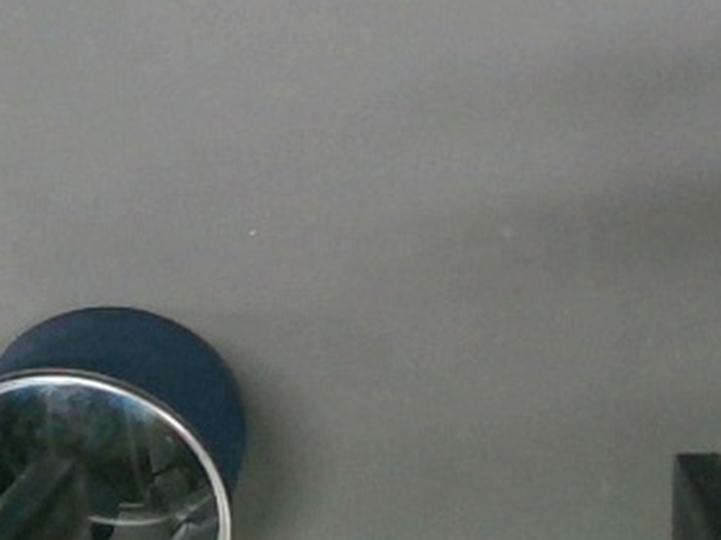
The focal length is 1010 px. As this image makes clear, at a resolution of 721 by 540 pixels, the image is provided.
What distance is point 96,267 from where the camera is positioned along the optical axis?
60.0 cm

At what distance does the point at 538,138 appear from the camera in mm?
545

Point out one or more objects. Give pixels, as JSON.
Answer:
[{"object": "blue pot", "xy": [91, 458]}]

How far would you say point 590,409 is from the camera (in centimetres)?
61.4

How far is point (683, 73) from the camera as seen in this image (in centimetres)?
52.3

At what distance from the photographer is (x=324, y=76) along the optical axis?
1.773ft

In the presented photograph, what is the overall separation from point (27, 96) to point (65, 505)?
17.73 inches

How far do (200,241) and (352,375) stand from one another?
122 mm

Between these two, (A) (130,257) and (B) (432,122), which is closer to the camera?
(B) (432,122)

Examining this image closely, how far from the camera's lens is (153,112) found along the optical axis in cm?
55.7

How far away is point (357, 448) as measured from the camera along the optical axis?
63.8 centimetres

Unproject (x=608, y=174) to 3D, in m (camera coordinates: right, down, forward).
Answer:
(0.139, -0.054, 0.551)

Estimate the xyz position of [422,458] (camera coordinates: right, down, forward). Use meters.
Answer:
(0.040, 0.115, 0.638)

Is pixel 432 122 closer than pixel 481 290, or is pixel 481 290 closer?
pixel 432 122

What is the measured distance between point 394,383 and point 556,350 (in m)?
0.100

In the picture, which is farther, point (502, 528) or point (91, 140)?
point (502, 528)

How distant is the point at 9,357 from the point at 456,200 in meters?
0.272

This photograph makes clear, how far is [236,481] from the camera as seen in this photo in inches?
24.33
